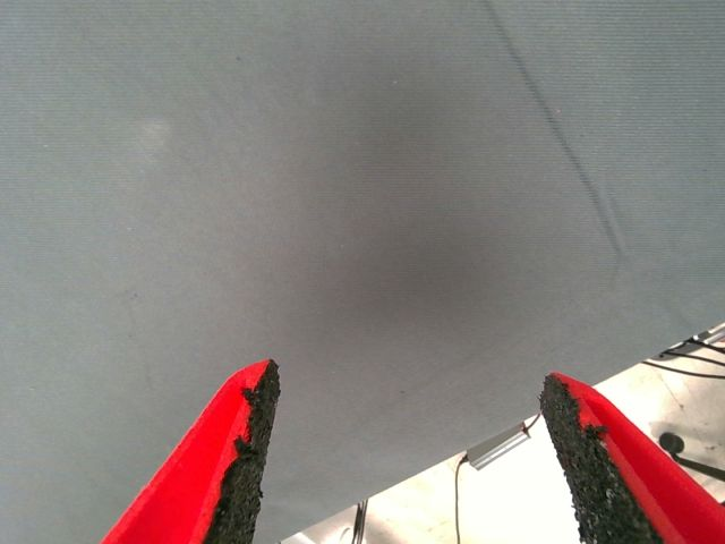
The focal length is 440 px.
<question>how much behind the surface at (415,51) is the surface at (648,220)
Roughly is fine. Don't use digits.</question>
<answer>Three centimetres.</answer>
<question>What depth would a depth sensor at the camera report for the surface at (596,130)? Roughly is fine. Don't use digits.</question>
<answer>Seventeen centimetres.</answer>
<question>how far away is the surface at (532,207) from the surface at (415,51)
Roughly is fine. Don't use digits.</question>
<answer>Eight centimetres.</answer>
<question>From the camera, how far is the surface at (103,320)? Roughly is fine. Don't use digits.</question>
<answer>Twenty-one centimetres.</answer>
